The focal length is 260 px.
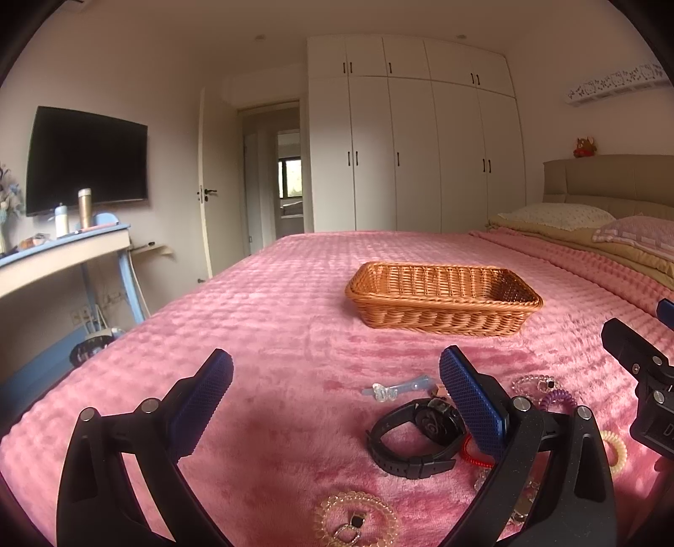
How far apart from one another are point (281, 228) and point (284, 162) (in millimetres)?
1213

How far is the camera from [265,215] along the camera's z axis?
3962 millimetres

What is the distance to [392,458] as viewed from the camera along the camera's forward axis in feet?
0.465

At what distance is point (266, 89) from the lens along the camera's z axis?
227.2cm

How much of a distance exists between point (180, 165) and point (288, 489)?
7.600ft

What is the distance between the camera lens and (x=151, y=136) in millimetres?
1330

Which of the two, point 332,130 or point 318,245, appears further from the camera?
point 332,130

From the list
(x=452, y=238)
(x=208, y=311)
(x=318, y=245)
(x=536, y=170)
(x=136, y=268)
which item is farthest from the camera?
(x=536, y=170)

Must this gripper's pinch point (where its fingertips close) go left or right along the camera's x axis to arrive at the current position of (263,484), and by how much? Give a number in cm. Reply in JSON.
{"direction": "left", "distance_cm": 5.1}

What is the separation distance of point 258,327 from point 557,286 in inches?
27.43

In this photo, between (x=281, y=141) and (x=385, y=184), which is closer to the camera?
(x=385, y=184)

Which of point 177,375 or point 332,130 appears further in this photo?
point 332,130

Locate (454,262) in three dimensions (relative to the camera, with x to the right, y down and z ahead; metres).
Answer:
(0.361, -0.050, 0.738)

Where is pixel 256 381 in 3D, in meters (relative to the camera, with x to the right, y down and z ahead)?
(-0.087, 0.111, 0.255)

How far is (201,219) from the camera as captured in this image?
6.831 feet

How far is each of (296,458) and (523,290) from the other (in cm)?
38.6

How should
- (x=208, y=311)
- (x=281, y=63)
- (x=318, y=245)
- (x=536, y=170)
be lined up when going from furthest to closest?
(x=281, y=63), (x=536, y=170), (x=318, y=245), (x=208, y=311)

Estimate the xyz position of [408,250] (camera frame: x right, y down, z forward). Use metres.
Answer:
(0.268, -0.105, 0.938)

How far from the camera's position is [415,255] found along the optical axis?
0.858 m

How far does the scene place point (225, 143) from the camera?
7.599 feet

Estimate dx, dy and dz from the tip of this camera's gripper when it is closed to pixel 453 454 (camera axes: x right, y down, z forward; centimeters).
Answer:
(8.1, 8.8, 0.6)

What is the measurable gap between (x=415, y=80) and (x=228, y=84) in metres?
2.113

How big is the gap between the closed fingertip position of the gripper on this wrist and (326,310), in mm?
311

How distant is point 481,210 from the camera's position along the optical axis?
208.7cm

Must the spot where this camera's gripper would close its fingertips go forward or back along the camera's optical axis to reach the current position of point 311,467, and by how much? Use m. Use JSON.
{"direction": "forward", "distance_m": 0.023}

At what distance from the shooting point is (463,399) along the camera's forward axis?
0.084 metres

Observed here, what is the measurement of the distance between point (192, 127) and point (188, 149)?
23.5 centimetres
